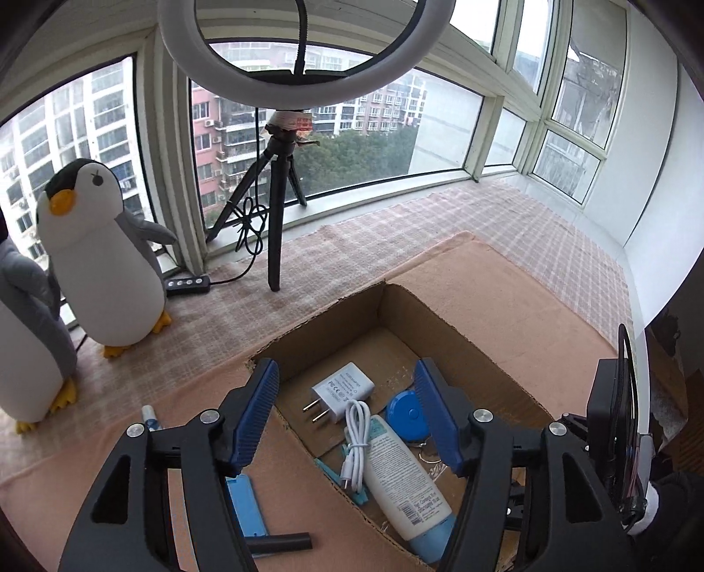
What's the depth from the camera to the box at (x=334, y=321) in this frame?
23.9 cm
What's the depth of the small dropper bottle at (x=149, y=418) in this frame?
17.4 cm
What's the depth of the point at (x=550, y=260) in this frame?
48.4 cm
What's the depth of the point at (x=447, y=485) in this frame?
17.8 cm
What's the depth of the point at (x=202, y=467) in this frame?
5.1 cm
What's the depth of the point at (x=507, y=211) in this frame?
63.6 cm
